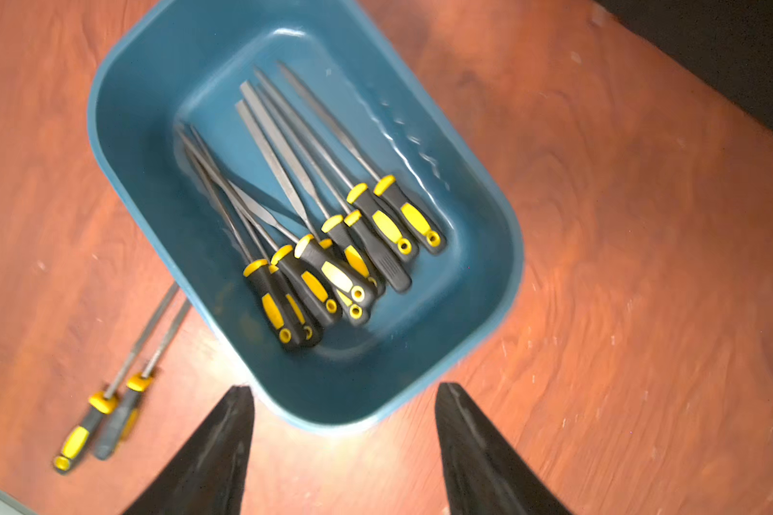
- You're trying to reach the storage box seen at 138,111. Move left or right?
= left
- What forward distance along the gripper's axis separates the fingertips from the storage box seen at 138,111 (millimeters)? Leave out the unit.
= 167
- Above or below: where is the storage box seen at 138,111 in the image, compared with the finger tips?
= above
